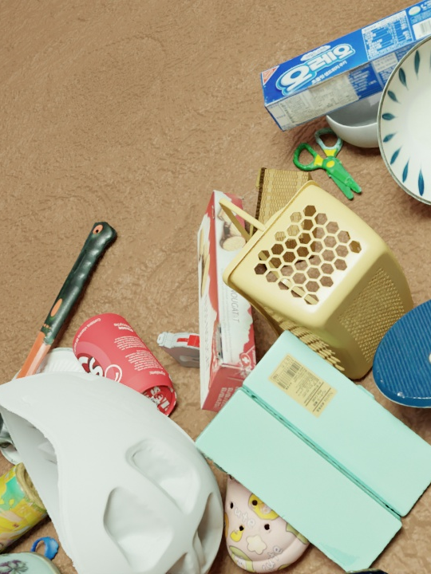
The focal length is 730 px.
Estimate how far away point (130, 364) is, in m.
0.81
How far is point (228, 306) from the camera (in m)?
0.76
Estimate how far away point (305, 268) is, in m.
0.65
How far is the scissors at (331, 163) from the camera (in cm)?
87.8
